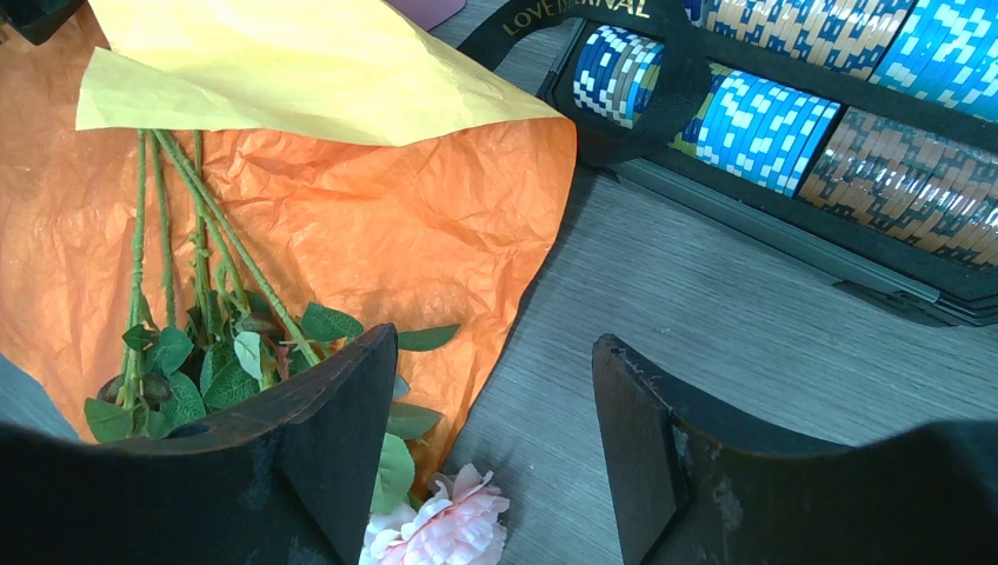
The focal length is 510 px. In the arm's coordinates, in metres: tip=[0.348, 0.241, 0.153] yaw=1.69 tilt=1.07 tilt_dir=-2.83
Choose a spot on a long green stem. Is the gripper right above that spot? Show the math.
Long green stem: at (181, 164)
Where the gripper would land: (579, 352)
Gap right in the picture ≈ -0.291 m
Gap up in the picture ≈ 0.139 m
Picture right, in the arm's axes = (cos(yaw), sin(yaw)) = (cos(1.69), sin(1.69)) = (-0.119, 0.993)
Picture up, in the arm's axes = (-sin(yaw), cos(yaw)) = (-0.993, -0.119)
Move = gap right · picture right + gap up · picture up = -0.291 · (-0.119, 0.993) + 0.139 · (-0.993, -0.119) = (-0.103, -0.306) m
Goal = tip + move = (0.348, 0.241) + (-0.103, -0.306) = (0.245, -0.065) m
Length of the move = √((-0.103)² + (-0.306)²) = 0.323 m
Lined up (within 0.02 m)? 0.323 ≥ 0.02, so no
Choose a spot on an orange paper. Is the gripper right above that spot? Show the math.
Orange paper: at (400, 234)
Where the gripper would land: (579, 352)
Gap right in the picture ≈ -0.107 m
Gap up in the picture ≈ 0.072 m
Picture right, in the arm's axes = (cos(yaw), sin(yaw)) = (cos(1.69), sin(1.69)) = (-0.119, 0.993)
Picture up, in the arm's axes = (-sin(yaw), cos(yaw)) = (-0.993, -0.119)
Move = gap right · picture right + gap up · picture up = -0.107 · (-0.119, 0.993) + 0.072 · (-0.993, -0.119) = (-0.059, -0.115) m
Goal = tip + move = (0.348, 0.241) + (-0.059, -0.115) = (0.289, 0.126) m
Length of the move = √((-0.059)² + (-0.115)²) = 0.129 m
Lined up (within 0.02 m)? 0.129 ≥ 0.02, so no
